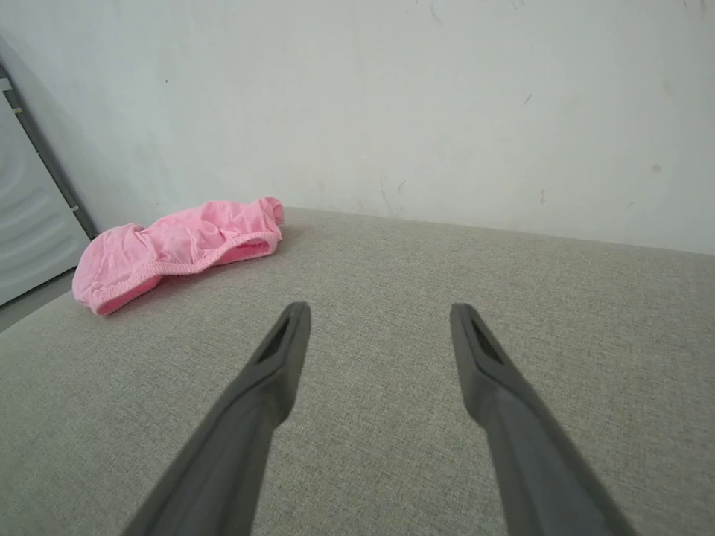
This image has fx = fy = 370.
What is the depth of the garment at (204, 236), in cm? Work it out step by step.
Actual span ~ 25.3 cm
Edge pixels: (72, 286), (282, 207)
Apparent span = sqrt((282 - 72)**2 + (286 - 207)**2) = 224 px
Depth = focal length * actual span / apparent span = 370 * 25.3 / 224 = 41.8 cm
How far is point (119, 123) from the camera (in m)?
1.004
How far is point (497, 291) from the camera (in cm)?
30.0
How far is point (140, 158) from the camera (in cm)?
104.7
